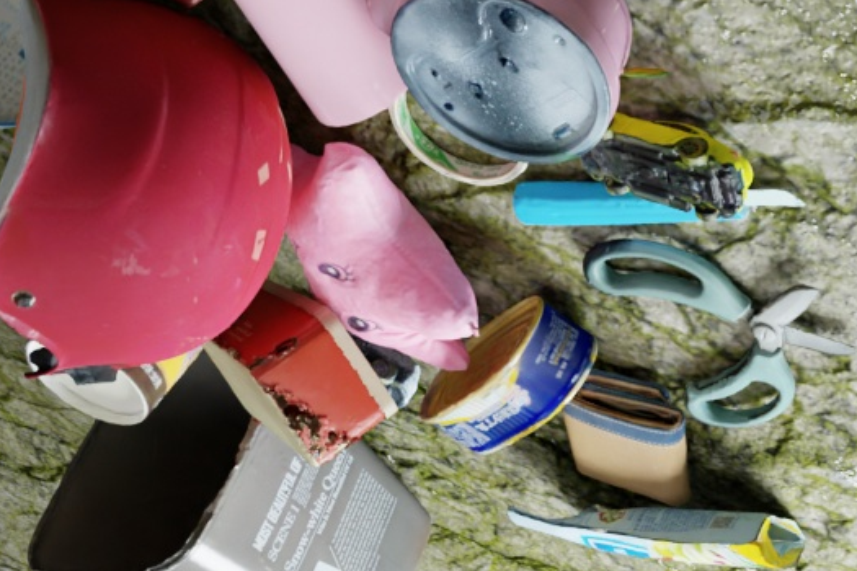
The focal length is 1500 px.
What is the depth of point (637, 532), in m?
1.031
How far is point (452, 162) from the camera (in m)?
0.841
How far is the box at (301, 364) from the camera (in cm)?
96.2
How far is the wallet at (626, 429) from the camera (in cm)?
100.3
